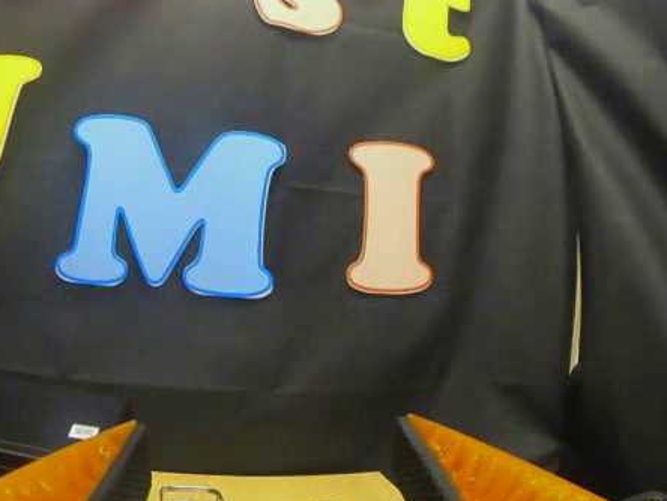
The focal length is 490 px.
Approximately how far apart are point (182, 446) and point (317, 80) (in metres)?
0.742

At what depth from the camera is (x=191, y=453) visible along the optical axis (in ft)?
2.253

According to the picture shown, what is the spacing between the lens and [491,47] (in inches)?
37.65

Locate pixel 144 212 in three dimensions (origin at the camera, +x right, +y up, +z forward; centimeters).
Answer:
(-28.7, 6.4, 69.8)

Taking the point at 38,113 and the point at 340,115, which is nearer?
the point at 38,113

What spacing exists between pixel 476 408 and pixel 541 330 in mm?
202

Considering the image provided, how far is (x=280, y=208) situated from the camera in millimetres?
770

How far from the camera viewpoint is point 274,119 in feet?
2.566

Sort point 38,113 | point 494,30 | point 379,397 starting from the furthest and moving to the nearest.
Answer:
1. point 494,30
2. point 379,397
3. point 38,113

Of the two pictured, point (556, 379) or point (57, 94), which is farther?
point (556, 379)

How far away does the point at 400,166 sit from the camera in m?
0.848

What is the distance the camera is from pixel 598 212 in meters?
0.814

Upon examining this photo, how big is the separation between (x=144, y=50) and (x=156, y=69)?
51mm

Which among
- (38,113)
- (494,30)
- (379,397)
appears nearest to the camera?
(38,113)

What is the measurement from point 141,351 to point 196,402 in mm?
124

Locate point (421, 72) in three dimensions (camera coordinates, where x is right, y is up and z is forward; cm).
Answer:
(18.5, 39.4, 89.2)

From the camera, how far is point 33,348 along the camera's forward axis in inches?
24.63

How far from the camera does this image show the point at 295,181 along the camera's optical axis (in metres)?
0.783

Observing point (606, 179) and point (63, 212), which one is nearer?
point (63, 212)

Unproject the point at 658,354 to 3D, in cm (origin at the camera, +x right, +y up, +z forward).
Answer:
(55.1, -19.9, 65.5)

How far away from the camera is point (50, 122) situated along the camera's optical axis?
2.146 feet

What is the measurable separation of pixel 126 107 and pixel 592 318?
918 mm

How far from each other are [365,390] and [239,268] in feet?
1.032
